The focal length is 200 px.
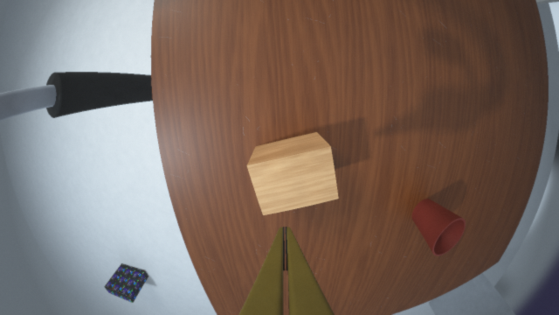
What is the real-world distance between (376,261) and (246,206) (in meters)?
0.259

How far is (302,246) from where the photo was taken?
29.2cm

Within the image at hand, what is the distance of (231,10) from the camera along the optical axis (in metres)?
0.192

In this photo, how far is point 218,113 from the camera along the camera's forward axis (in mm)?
231

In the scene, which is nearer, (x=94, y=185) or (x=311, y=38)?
(x=311, y=38)

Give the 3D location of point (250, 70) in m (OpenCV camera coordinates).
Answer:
(-0.034, -0.101, 0.216)

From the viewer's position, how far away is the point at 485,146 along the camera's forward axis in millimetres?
241

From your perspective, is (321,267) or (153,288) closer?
(321,267)

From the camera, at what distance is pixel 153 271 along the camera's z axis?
121.5 centimetres

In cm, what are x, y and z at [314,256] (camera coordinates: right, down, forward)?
(5.8, 16.3, 29.9)

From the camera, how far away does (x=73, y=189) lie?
1005 mm

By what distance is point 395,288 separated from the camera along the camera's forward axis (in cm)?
34.4

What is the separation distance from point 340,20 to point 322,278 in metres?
0.407

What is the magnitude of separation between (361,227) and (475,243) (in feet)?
1.407

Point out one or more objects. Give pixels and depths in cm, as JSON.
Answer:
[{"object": "block", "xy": [293, 173], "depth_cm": 18.0}, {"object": "cup", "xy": [435, 225], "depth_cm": 21.2}]

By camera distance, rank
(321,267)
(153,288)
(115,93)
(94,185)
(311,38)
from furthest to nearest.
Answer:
(153,288) → (94,185) → (115,93) → (321,267) → (311,38)

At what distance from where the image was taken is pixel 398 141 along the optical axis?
24.1cm

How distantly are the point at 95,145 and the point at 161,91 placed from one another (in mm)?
1225
